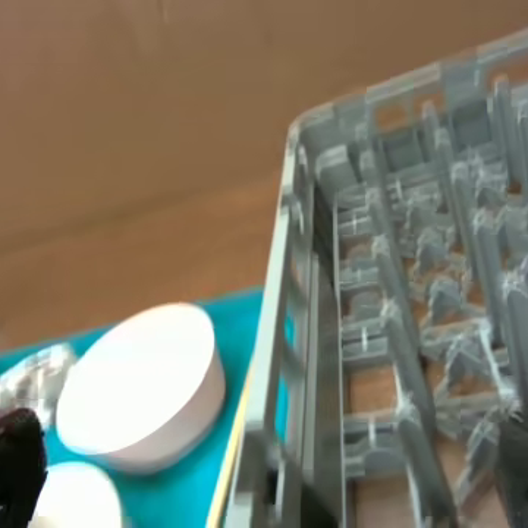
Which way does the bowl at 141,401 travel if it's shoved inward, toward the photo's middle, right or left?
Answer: right
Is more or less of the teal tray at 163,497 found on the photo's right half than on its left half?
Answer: less
